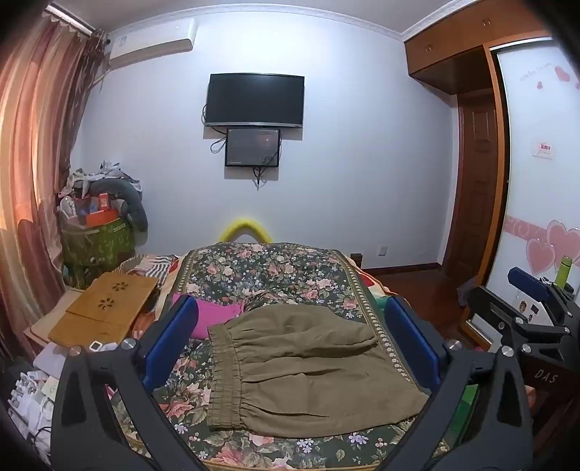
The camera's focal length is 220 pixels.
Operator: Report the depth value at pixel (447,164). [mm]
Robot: 1931 mm.
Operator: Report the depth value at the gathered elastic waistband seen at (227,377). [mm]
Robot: 325 mm.
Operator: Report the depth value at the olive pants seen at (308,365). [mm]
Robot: 374 mm.
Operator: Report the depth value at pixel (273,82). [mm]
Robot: 1412 mm.
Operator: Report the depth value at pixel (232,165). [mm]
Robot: 1567 mm.
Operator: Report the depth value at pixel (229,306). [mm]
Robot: 725 mm.
